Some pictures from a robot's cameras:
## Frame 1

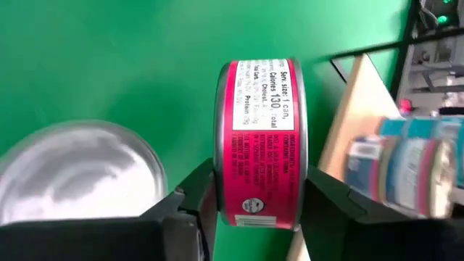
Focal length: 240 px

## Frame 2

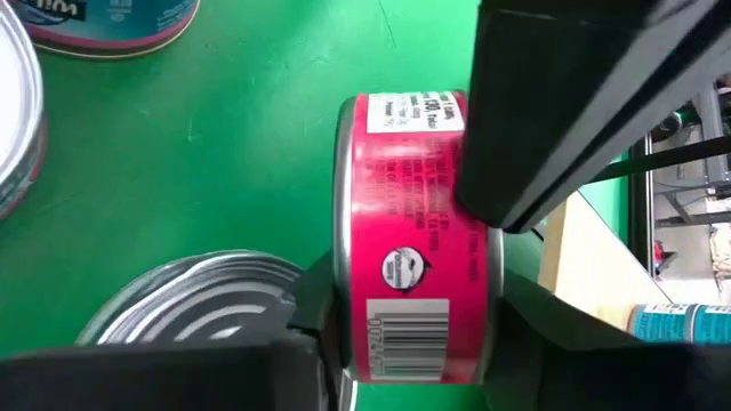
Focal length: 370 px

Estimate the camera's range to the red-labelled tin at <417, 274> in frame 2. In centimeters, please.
7.4cm
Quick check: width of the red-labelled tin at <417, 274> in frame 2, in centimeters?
3.4cm
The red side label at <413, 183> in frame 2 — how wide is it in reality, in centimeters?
3.1cm
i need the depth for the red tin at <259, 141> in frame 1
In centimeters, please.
8.5cm
